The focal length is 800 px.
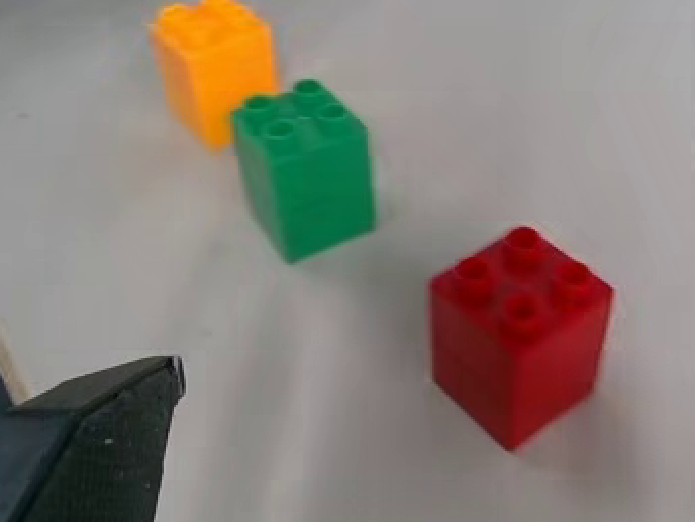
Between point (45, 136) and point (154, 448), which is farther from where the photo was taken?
point (45, 136)

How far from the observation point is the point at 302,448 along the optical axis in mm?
200

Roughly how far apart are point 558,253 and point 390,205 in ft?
0.284

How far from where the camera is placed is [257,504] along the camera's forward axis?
0.189 meters

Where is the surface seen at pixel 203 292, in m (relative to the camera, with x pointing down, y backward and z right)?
(0.009, -0.244, -0.043)

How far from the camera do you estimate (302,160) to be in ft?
0.749

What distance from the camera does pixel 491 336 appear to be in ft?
0.569

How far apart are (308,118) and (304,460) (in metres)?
0.100

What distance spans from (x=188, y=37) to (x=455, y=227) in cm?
11.0

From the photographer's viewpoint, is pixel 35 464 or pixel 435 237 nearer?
pixel 35 464

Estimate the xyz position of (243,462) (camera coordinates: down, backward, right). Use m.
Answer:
(0.049, -0.198, -0.026)

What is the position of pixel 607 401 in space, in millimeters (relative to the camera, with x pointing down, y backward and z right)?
(36, -201, 67)

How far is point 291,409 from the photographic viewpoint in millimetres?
209

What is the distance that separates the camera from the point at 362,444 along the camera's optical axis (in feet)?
0.654

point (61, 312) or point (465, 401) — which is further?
point (61, 312)

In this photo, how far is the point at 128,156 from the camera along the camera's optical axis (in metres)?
0.298

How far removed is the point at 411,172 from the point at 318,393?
0.097 metres

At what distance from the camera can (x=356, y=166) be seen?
9.40 inches

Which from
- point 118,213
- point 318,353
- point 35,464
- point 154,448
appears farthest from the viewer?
point 118,213

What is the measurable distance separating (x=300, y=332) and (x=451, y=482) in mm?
64

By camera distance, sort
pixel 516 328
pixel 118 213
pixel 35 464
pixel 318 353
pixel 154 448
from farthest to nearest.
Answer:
pixel 118 213 → pixel 318 353 → pixel 516 328 → pixel 154 448 → pixel 35 464

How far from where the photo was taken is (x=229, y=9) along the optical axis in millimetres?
291

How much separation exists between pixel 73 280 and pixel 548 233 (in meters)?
0.146
